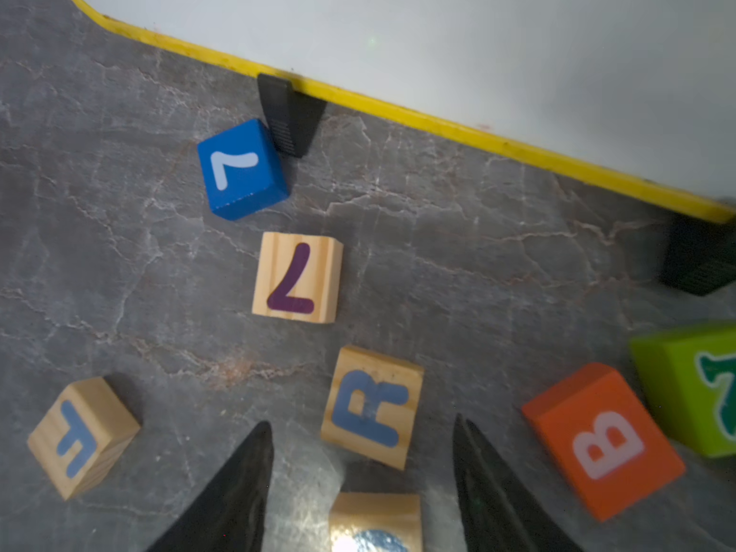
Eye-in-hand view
### In three-dimensional space, how far apart are the block seen at column 613, row 453 and the yellow-rimmed whiteboard seen at column 658, row 81? In centimeters, please. Just the number.
9.5

### Can you see whether the yellow-rimmed whiteboard or the solid blue cube is farther from the camera?
solid blue cube

### How wide is the block seen at column 613, row 453 where the fingers would close on it? In centimeters, please. Just the number.
2.9

